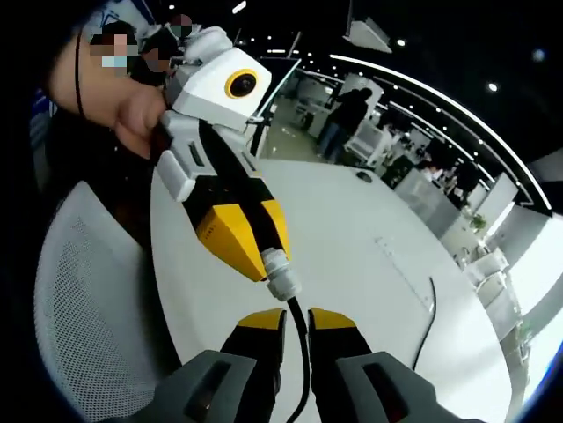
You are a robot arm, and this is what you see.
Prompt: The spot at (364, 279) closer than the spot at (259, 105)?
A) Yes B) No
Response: A

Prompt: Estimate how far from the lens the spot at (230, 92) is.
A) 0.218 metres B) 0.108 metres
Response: B

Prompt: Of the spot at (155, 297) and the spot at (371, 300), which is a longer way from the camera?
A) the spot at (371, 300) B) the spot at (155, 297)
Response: A

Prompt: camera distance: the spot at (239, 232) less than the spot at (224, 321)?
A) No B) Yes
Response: B

